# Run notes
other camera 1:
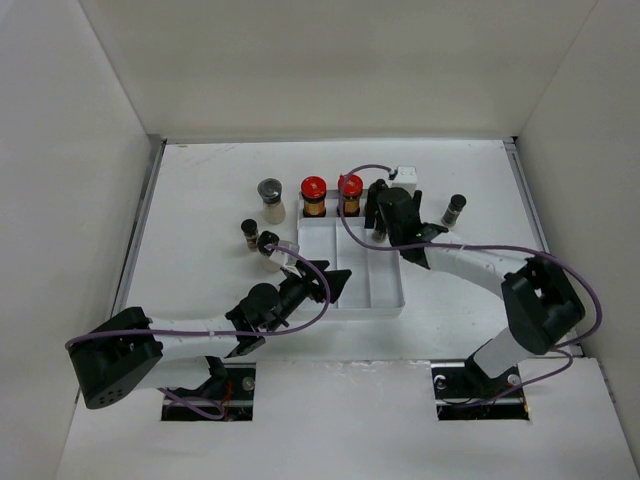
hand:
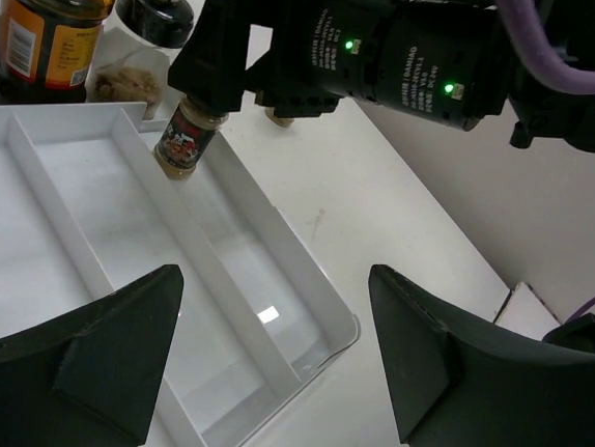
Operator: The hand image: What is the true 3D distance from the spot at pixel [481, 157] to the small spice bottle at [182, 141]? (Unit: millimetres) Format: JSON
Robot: {"answer_mm": 523}
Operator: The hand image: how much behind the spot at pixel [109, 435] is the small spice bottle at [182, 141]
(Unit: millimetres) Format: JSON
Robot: {"answer_mm": 240}
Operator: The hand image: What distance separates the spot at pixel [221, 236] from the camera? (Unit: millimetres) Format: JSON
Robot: {"answer_mm": 354}
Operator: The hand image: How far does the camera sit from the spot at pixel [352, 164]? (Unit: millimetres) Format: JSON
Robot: {"answer_mm": 580}
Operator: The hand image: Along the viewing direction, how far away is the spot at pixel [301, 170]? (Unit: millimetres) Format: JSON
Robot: {"answer_mm": 495}
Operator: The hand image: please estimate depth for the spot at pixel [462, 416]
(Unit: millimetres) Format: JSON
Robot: {"answer_mm": 73}
